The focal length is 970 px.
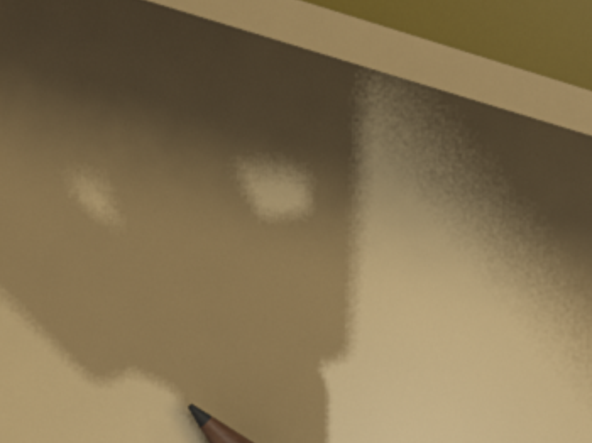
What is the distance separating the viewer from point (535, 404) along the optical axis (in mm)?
188

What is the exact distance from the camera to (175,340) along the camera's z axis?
0.18 m

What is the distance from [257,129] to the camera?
176mm

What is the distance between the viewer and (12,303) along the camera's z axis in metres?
0.18

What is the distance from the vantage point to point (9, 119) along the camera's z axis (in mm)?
174

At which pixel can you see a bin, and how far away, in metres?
[306,295], 0.182 metres

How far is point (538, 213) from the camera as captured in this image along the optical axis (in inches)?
7.12
